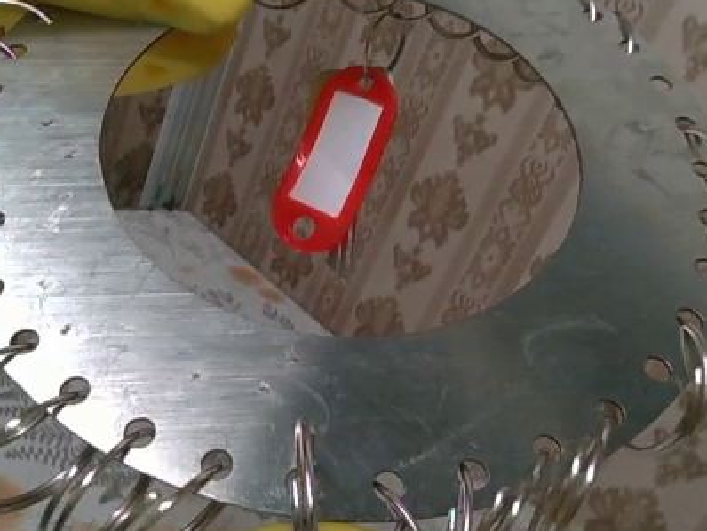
- Tell me the distance from the camera to the spot at pixel <325, 327>.
[a] 344.8 cm
[b] 35.2 cm
[c] 75.4 cm
[d] 161.2 cm
- c
- Estimate the distance that separates the spot at pixel <325, 327> and the spot at pixel <29, 483>.
[a] 73.2 cm
[b] 40.7 cm
[c] 22.6 cm
- b
- Find the distance between the spot at pixel <270, 512> and the spot at pixel <667, 23>.
[a] 56.0 cm
[b] 32.4 cm
- a
- What's the z-distance of the spot at pixel <270, 512> from the camera?
[a] 8.9 cm
[b] 15.3 cm
- a
- Of the two, the spot at pixel <695, 41> and the spot at pixel <530, 451>, which is closest to the camera?
[a] the spot at pixel <695, 41>
[b] the spot at pixel <530, 451>
- b
- how far apart the spot at pixel <555, 29> and the spot at pixel <530, 451>
[a] 39.6 cm
[b] 19.1 cm
[c] 82.3 cm
[d] 9.2 cm
- d
- Say the depth of the spot at pixel <555, 29>.
[a] 14.9 cm
[b] 8.8 cm
- a
